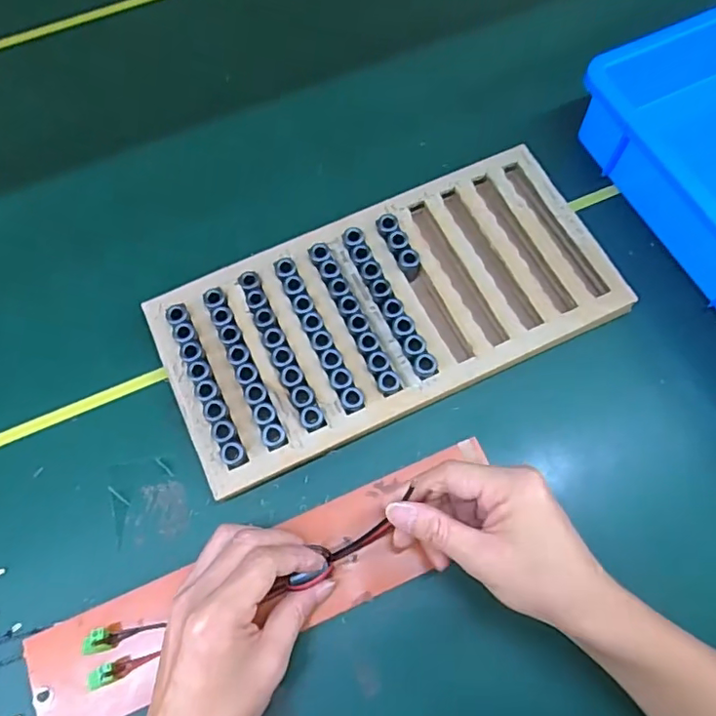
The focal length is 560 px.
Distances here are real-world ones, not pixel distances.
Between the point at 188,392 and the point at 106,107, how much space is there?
0.465 metres

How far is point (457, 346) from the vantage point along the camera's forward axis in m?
0.450

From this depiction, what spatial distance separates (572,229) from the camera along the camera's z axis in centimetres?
46.3

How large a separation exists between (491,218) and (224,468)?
0.958ft

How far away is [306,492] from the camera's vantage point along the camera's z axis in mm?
421

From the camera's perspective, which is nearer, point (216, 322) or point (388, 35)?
point (216, 322)

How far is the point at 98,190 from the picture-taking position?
1.686 ft

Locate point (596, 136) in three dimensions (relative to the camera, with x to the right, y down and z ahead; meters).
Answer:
(0.207, -0.193, 0.483)

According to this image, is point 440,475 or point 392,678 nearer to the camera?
point 440,475

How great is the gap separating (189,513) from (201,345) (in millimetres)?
127

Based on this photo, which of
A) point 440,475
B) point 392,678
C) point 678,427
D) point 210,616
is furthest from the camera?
point 678,427

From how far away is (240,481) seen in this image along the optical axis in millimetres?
404

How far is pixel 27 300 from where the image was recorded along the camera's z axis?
50.2 cm

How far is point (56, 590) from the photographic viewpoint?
399 millimetres

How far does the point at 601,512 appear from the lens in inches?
16.95

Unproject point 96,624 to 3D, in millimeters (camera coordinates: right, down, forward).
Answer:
(-178, 181, 378)

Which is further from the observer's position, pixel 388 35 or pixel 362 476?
pixel 388 35

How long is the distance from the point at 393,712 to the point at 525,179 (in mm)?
427

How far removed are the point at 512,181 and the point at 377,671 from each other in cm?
40.6

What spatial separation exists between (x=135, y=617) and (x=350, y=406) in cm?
21.3

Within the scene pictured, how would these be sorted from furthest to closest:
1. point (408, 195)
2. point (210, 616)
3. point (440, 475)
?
point (408, 195)
point (440, 475)
point (210, 616)

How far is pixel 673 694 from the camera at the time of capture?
315mm

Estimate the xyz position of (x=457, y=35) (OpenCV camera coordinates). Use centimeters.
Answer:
(10.2, -33.1, 57.0)
